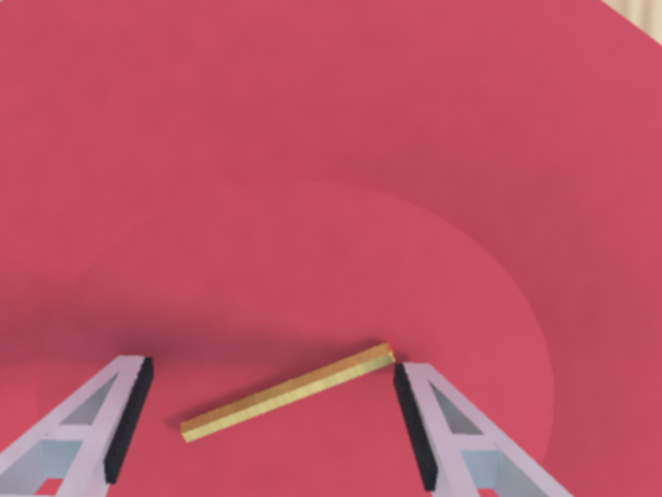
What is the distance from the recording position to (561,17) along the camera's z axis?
8.4 centimetres

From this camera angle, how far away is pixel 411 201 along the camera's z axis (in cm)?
10.3

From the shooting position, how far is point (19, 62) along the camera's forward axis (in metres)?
0.080

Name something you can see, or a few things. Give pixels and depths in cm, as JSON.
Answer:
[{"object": "plate", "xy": [291, 236], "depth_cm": 10.4}]

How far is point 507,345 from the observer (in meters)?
0.116

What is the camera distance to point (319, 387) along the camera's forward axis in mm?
112

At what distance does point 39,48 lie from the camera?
0.262 feet
